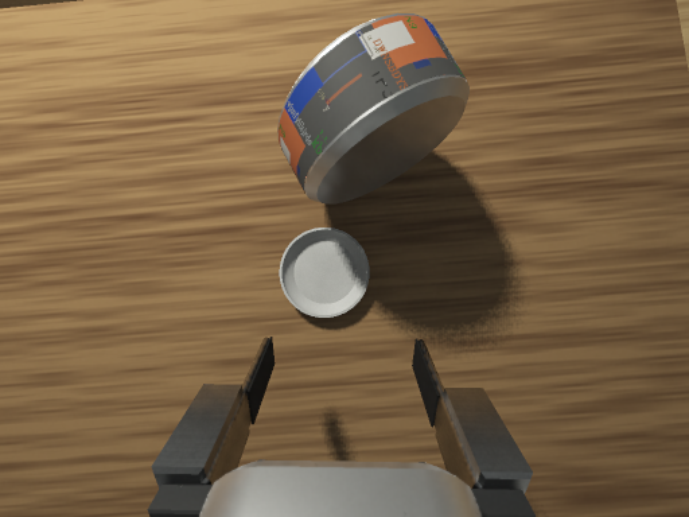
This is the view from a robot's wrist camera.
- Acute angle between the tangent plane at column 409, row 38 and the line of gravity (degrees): 72
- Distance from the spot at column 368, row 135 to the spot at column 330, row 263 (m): 0.088
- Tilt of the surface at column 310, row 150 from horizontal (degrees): 51
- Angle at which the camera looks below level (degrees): 86
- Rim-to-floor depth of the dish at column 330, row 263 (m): 0.006
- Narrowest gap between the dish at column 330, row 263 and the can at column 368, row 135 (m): 0.016
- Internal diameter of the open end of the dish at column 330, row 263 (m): 0.052
